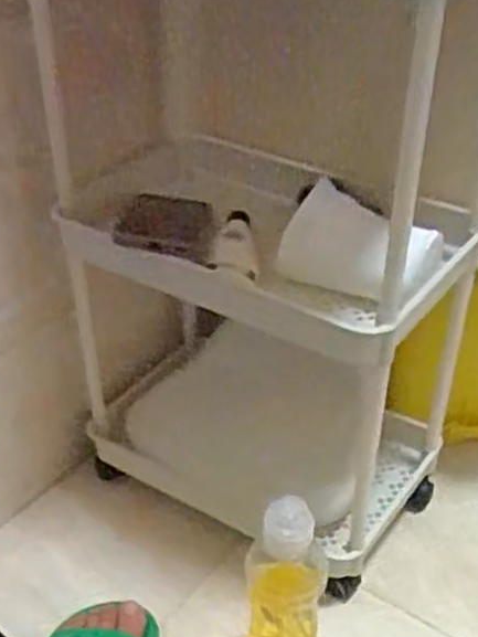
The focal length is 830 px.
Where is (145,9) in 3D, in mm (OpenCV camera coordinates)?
(-74, -241, 697)

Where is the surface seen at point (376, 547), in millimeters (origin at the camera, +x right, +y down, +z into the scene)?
(150, 248, 868)

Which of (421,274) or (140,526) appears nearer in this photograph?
(421,274)

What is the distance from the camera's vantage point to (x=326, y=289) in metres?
0.75

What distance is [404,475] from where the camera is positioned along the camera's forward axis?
930 mm

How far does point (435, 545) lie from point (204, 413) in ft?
0.96

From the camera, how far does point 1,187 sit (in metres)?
0.76

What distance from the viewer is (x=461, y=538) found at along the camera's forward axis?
884 mm

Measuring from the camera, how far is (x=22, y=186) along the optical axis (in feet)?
2.54

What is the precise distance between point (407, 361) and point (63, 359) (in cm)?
38.0

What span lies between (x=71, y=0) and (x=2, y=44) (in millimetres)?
65

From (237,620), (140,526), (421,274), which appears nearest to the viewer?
(421,274)

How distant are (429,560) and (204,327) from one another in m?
0.35

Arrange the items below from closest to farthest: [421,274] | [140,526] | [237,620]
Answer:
[421,274] < [237,620] < [140,526]

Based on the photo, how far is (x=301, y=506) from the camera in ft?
2.06

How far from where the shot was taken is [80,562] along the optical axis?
2.831ft

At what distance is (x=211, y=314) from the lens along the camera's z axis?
769 mm

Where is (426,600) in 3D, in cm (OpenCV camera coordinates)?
(19.5, 29.1, 82.1)

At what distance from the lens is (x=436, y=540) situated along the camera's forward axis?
34.80 inches

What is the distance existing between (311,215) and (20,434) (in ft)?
1.31

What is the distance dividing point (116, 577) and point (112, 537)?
4.9 cm
